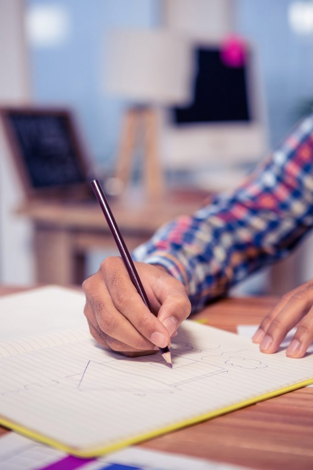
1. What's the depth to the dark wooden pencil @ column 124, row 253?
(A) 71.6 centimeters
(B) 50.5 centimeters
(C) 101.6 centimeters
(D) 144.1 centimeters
A
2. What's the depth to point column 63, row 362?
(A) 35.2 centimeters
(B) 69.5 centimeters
B
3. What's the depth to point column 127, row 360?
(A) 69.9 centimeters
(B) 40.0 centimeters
A
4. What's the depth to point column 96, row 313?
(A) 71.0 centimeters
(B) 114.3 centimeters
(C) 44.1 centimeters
A
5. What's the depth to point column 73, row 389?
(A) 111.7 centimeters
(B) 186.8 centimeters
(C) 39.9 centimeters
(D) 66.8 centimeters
D
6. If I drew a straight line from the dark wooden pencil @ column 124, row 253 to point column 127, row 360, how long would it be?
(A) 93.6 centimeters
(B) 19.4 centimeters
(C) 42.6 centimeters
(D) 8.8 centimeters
D
